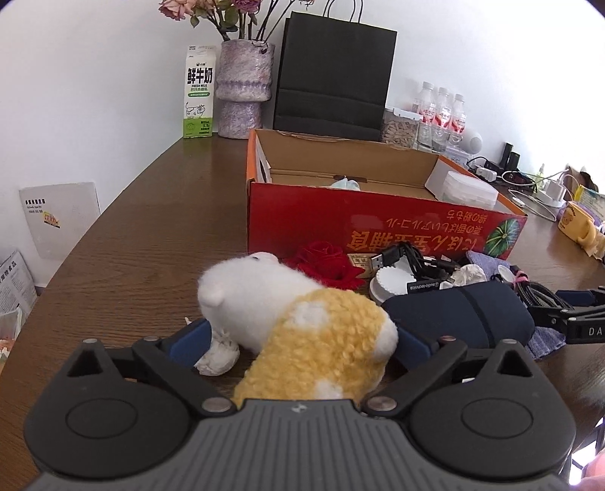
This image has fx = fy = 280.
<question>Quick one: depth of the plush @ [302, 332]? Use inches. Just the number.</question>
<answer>4.2</answer>
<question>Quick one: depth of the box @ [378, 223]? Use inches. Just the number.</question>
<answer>9.2</answer>
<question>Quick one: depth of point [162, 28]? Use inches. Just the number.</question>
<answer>19.4</answer>
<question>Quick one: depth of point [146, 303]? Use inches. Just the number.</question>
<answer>7.3</answer>
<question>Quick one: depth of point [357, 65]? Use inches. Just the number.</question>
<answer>20.9</answer>
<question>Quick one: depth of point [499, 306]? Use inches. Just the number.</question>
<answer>7.0</answer>
